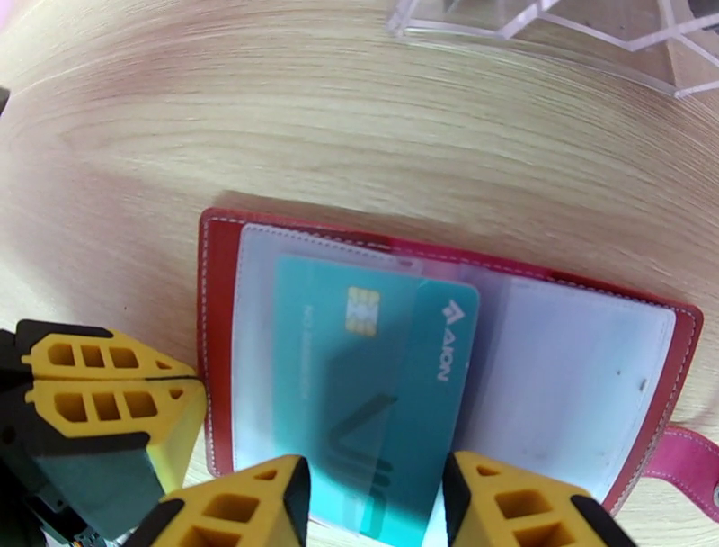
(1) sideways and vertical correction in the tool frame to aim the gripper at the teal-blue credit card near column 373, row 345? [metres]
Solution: 0.002 metres to the left, 0.031 metres up
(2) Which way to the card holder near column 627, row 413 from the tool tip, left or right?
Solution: right
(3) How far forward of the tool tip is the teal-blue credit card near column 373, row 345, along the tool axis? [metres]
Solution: around 0.015 metres
